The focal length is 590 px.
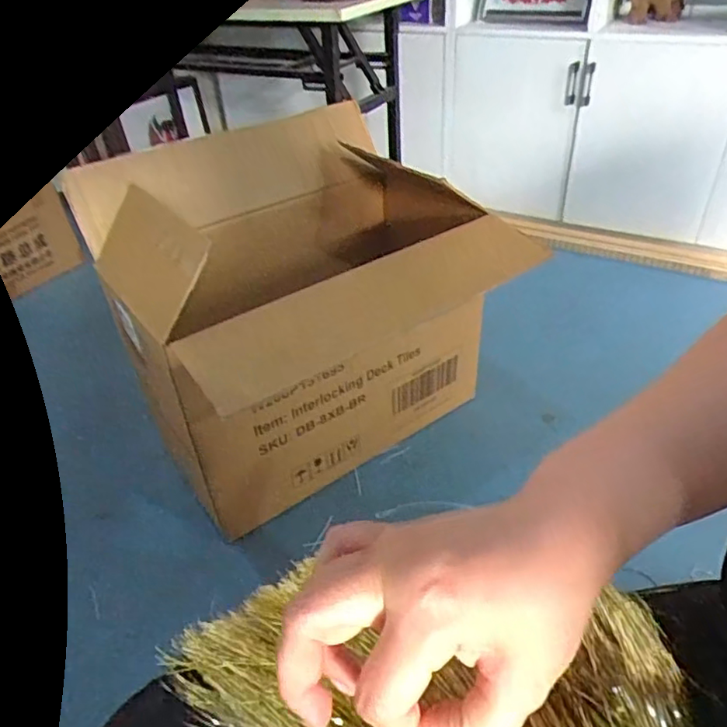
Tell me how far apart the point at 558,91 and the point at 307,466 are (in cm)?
155.8

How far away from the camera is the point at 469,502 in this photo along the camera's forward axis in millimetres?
1168

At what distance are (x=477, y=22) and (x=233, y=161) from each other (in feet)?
3.25

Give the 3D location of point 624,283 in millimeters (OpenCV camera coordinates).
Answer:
(735, -224, 1668)

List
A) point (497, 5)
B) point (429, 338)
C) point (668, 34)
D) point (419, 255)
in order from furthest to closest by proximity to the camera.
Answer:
point (497, 5) > point (668, 34) > point (429, 338) > point (419, 255)

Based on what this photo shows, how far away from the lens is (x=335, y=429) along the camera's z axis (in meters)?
1.12

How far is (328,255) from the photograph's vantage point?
1.38 m

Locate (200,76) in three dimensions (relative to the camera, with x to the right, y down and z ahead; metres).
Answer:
(-0.562, -0.987, 2.034)

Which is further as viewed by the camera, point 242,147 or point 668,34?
point 668,34

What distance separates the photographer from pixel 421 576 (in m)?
0.22

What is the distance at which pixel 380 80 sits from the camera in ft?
5.79

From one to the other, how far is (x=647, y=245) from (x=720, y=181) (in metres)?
0.27

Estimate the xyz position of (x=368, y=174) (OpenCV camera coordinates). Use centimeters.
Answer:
(1.1, -41.8, 130.9)

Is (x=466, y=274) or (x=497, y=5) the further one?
(x=497, y=5)

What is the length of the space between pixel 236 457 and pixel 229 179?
604 mm

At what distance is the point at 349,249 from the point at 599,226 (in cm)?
95.3

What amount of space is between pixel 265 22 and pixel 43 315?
1.04 meters

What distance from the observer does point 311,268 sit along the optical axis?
139.0 cm

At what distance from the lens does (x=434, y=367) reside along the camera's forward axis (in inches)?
48.70

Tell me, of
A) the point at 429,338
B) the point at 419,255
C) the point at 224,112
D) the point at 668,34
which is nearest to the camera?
the point at 419,255

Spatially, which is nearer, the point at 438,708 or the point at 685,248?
the point at 438,708

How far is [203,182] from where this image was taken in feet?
4.07

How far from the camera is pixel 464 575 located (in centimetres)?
22.1
